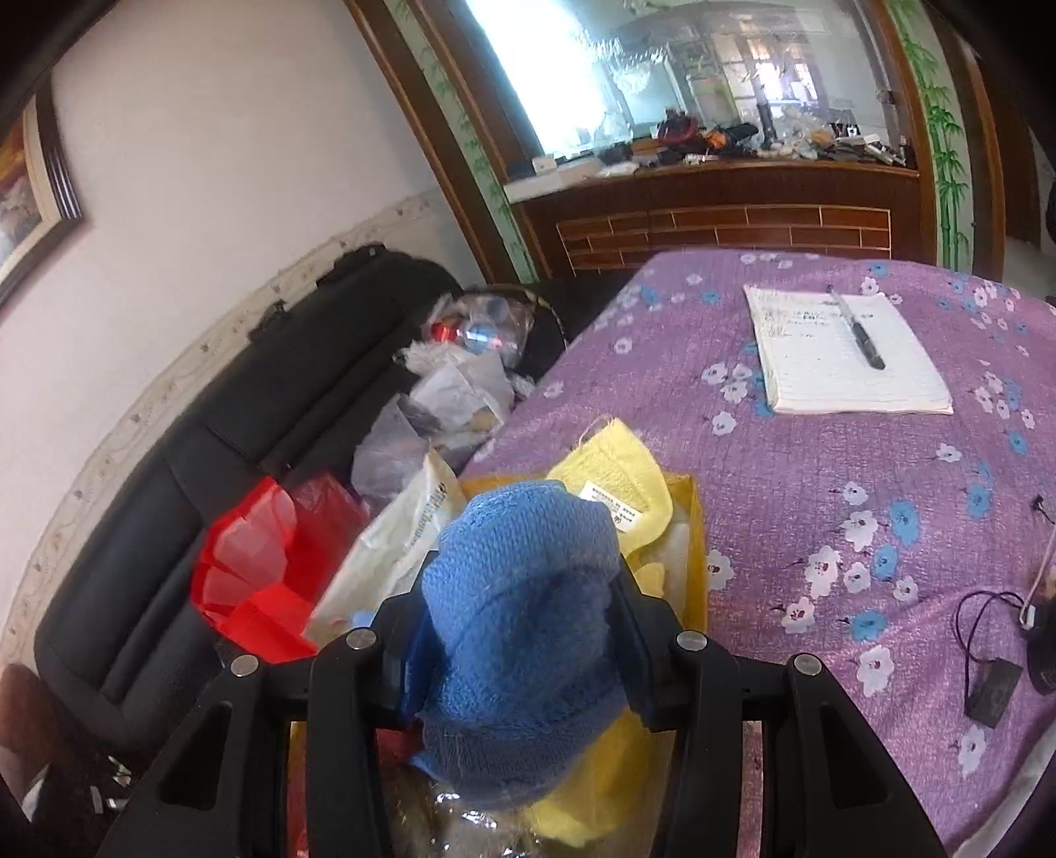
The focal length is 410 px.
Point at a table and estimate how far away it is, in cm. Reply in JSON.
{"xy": [858, 502], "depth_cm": 17.6}
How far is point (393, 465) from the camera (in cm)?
79.6
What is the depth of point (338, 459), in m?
0.89
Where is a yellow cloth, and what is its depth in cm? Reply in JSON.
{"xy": [621, 476], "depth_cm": 19.9}
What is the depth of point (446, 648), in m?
0.08
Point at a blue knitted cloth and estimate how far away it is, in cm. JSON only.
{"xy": [522, 627], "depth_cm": 7.7}
